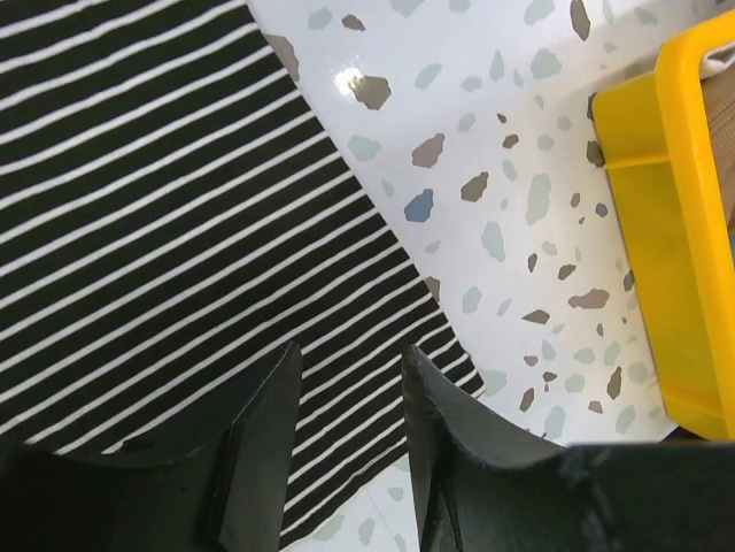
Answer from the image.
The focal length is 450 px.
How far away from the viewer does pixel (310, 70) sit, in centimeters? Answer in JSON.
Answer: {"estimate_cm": 18.9}
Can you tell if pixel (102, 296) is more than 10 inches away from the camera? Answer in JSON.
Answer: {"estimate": false}
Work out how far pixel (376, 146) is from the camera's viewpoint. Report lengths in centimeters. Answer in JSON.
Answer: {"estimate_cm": 20.3}
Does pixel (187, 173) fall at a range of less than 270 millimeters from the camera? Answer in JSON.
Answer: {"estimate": true}
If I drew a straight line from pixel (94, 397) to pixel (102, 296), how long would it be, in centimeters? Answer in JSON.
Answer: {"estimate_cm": 4.0}
